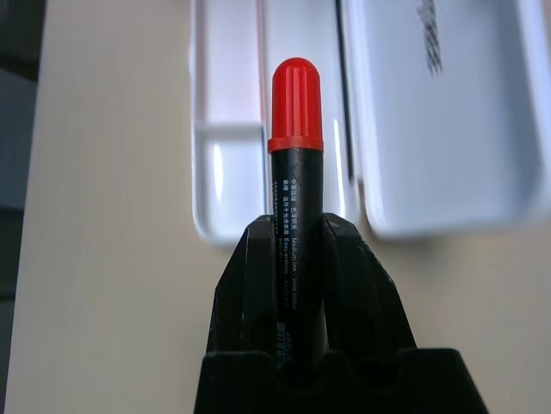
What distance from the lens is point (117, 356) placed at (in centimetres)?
16.8

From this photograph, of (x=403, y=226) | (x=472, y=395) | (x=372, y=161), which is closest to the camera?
(x=472, y=395)

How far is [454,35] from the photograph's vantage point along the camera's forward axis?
13.6 cm

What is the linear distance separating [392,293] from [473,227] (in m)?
0.061

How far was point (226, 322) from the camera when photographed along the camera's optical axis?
0.078 meters

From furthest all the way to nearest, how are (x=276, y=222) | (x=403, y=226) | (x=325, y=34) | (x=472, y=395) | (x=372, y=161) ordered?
1. (x=325, y=34)
2. (x=372, y=161)
3. (x=403, y=226)
4. (x=276, y=222)
5. (x=472, y=395)

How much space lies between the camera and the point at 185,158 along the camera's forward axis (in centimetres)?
18.7

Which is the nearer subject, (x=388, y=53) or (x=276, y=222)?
(x=276, y=222)

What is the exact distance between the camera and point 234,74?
19.3cm

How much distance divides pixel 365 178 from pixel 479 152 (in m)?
0.062

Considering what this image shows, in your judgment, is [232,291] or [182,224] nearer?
[232,291]

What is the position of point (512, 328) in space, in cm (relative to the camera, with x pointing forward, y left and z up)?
(18.8, -13.6, -6.9)

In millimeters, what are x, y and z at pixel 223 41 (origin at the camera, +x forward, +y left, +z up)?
(196, 27, 95)

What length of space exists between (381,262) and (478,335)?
2.61 inches

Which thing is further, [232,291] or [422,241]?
[422,241]

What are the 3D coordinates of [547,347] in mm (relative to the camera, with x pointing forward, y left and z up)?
(187, -155, -79)

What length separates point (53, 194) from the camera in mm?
177

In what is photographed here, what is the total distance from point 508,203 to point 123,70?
19.6cm

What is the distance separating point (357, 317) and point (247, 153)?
128 millimetres

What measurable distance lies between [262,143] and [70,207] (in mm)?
107

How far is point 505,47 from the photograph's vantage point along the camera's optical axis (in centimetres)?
11.4

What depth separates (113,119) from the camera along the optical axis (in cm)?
18.6

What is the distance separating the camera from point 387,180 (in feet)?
0.554
